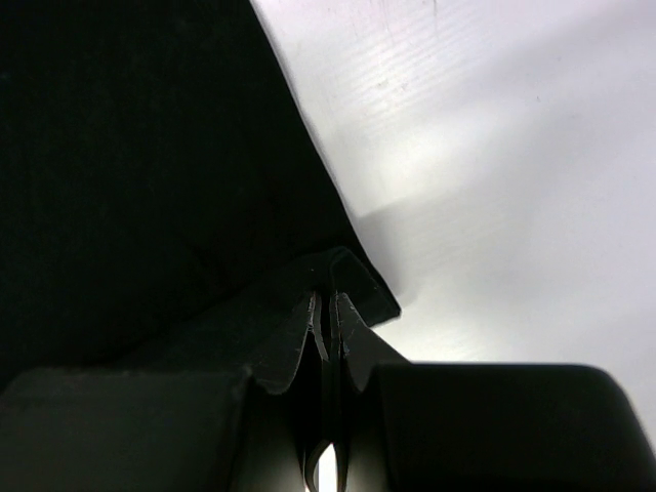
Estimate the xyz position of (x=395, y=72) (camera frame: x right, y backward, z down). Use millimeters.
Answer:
(34, -196, -84)

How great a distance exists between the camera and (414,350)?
0.822 ft

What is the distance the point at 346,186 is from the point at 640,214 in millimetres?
162

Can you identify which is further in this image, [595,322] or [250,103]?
[595,322]

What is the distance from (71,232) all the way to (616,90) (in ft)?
0.967

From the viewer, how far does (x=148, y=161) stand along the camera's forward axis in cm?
21.0

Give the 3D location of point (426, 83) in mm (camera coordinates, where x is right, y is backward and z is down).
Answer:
(50, -197, -79)

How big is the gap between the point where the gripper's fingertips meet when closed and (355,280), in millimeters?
78

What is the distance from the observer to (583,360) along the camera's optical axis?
0.252 m

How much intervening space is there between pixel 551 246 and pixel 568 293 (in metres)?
0.034

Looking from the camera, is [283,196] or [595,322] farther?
[595,322]

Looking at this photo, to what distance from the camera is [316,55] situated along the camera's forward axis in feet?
0.634

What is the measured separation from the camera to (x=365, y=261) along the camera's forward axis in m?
0.229

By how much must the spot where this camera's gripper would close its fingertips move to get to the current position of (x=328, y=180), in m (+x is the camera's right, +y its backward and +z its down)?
(0.002, -0.064, -0.054)

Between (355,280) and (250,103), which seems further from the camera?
(355,280)

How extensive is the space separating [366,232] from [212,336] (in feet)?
0.357

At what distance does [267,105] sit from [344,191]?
0.194 ft

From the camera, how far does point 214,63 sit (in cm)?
19.4

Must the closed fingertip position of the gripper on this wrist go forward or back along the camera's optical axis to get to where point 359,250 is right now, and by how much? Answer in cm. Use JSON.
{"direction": "forward", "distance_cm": 7.8}

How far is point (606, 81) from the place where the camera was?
0.643 ft

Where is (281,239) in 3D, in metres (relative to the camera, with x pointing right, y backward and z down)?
(-0.024, -0.224, -0.003)

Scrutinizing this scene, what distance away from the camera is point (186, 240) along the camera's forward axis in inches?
8.82

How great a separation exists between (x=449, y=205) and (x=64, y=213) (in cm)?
21.0

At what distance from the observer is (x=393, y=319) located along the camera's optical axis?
0.241m

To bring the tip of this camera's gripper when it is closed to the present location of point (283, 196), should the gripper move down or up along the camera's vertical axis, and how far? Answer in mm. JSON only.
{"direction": "up", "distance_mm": 46}

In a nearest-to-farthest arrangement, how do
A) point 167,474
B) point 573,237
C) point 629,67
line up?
point 167,474, point 629,67, point 573,237

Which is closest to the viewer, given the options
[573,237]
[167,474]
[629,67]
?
[167,474]
